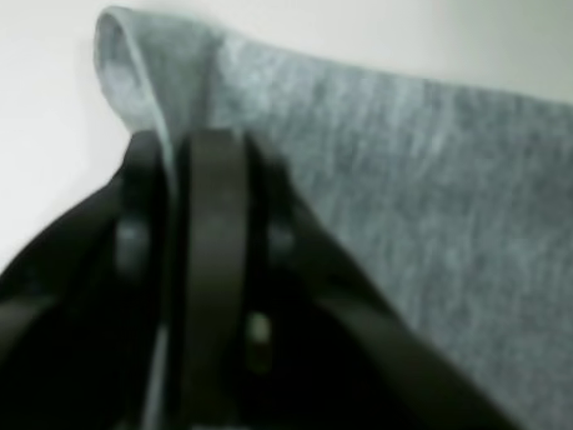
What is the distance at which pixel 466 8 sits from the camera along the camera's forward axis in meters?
0.15

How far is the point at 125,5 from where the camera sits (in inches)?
5.31

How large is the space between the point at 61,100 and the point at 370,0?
0.07 meters

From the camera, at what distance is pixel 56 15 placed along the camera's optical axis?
131 mm

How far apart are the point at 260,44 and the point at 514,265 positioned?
66mm

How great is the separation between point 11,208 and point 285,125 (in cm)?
5.5

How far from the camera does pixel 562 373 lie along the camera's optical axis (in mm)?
137

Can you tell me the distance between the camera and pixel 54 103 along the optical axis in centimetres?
12.8

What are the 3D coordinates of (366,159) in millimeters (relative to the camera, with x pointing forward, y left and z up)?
(136, -15, 11)

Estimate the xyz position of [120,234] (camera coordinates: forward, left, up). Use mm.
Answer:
(93, 23, -3)

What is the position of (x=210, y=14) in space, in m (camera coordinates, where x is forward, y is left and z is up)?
(0.138, 0.016, 0.041)

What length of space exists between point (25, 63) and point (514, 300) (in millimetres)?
106

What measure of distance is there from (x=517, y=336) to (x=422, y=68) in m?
0.06

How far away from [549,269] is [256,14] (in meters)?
0.08

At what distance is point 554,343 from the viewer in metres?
0.14

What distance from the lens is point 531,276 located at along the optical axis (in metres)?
0.14

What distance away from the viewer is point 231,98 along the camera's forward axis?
0.14 m

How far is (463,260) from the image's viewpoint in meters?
0.14
